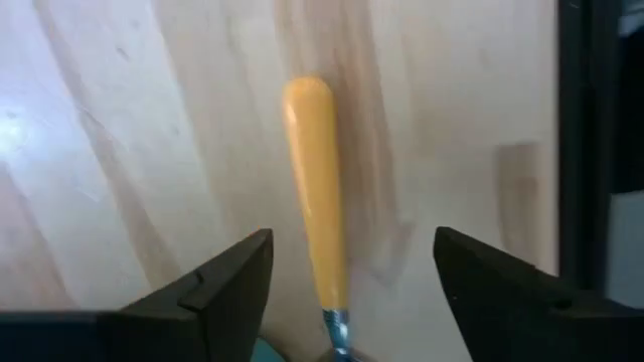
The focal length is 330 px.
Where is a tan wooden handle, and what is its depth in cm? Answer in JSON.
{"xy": [309, 109], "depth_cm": 12.3}
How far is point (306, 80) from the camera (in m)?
0.12
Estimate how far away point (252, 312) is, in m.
0.09
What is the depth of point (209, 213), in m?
0.14
